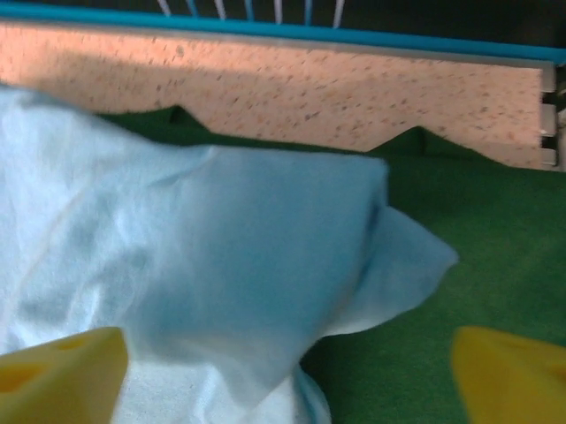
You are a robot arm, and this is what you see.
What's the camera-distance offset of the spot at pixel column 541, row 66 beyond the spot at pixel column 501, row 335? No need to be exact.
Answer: 13 centimetres
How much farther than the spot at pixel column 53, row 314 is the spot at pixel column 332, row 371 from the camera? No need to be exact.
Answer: 4 centimetres
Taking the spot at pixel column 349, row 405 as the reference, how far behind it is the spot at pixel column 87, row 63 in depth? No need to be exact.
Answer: 5 centimetres
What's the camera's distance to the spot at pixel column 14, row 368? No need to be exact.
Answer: 7 centimetres
